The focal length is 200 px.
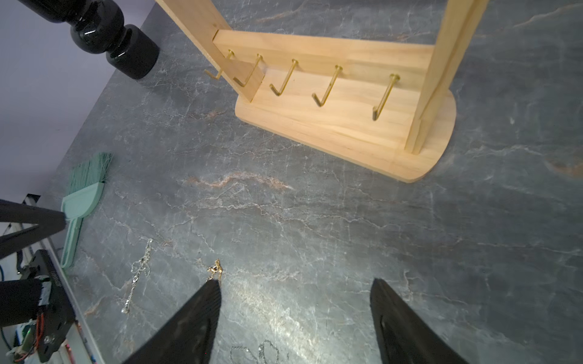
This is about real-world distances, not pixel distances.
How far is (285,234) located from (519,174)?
7.97 inches

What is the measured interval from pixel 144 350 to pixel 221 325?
0.193m

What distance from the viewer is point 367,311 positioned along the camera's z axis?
17.2 centimetres

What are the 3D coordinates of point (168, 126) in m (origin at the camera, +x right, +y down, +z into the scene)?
(-0.218, -0.082, 0.357)

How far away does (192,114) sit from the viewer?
0.341 meters

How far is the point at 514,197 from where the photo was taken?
157 millimetres

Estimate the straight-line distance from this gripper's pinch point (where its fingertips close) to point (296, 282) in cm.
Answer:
11.6

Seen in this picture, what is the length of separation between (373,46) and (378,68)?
14 mm

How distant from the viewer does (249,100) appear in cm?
27.6

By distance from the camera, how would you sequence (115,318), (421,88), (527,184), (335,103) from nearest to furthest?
(421,88)
(527,184)
(335,103)
(115,318)

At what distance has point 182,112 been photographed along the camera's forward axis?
1.161 ft

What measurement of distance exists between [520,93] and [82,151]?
28.70 inches

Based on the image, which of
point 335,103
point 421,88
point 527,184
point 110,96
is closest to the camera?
point 421,88

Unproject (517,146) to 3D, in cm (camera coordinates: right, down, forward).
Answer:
(18.1, -2.3, 16.4)

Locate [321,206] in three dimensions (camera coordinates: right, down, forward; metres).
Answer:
(0.030, 0.028, 0.213)

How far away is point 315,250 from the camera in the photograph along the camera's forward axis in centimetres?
20.3

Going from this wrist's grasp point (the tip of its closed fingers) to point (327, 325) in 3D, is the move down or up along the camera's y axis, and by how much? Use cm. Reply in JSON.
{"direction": "down", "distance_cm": 7.2}

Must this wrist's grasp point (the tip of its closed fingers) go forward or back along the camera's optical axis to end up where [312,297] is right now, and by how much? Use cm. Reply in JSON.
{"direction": "forward", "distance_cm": 9.6}

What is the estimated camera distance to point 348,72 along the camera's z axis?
0.491 feet

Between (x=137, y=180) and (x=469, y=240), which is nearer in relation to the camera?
(x=469, y=240)

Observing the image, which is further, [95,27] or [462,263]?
[95,27]

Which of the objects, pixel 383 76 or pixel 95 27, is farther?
pixel 95 27

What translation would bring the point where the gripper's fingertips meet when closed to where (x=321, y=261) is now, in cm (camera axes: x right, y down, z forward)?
(2.7, 2.6, 10.3)

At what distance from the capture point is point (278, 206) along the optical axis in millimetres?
232

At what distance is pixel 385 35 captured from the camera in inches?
9.43

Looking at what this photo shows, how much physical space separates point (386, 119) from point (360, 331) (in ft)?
0.588

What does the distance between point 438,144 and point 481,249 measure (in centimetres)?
8.2
